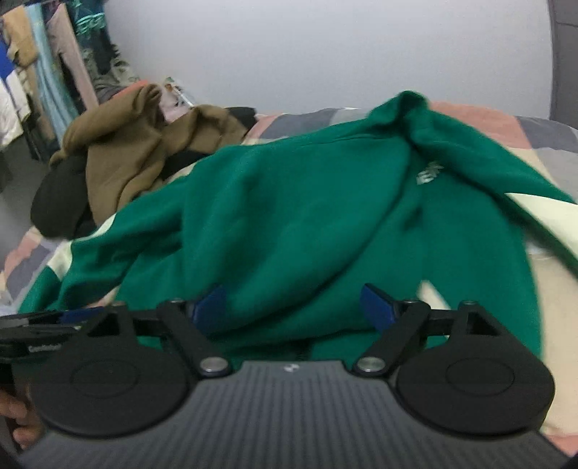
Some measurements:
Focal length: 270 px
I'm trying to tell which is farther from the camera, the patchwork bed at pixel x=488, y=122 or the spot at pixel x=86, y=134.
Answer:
The spot at pixel x=86, y=134 lies farther out.
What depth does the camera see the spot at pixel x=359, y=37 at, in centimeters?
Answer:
It's roughly 117.5cm from the lens.
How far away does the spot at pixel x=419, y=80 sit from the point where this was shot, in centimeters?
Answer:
Looks like 122.3cm.
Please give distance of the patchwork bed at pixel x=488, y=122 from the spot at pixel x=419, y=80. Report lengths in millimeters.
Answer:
It's about 1081mm.
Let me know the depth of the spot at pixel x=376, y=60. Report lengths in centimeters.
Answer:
Approximately 123.5cm.
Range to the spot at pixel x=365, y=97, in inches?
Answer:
Maybe 55.7in.
